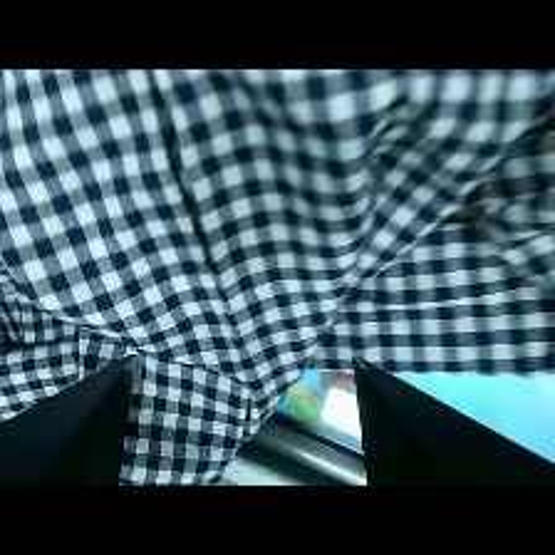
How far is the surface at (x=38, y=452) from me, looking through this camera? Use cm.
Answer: 10.2 cm
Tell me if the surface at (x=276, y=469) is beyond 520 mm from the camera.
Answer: Nope
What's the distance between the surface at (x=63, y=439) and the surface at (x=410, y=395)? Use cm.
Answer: 8.1 cm
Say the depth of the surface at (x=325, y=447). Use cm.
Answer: 23.4 cm
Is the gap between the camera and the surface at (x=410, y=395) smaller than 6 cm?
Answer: Nope
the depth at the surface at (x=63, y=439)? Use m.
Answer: 0.106 m
